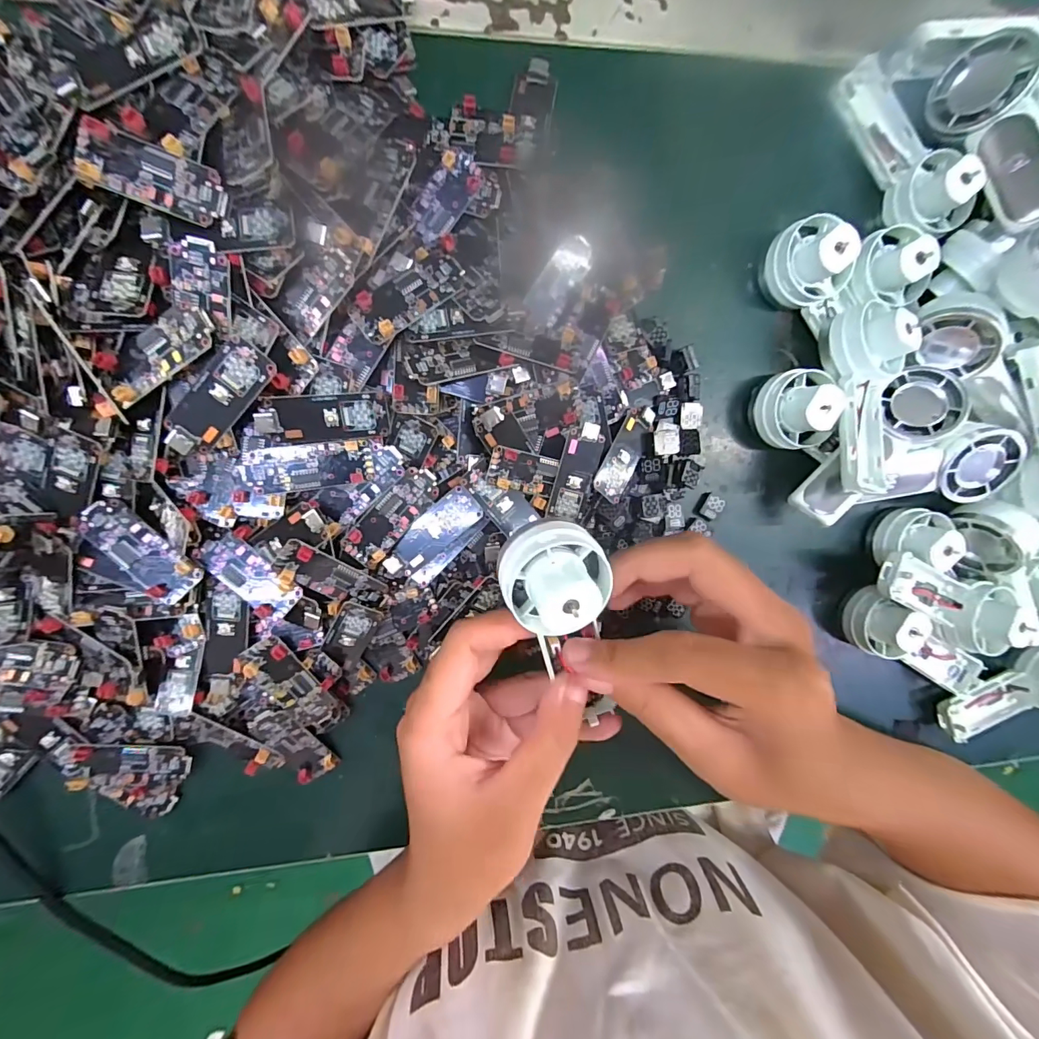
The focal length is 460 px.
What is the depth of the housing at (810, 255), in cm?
22.7
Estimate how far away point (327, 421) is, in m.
0.190
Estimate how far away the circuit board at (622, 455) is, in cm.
23.2
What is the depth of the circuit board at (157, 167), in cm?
16.5
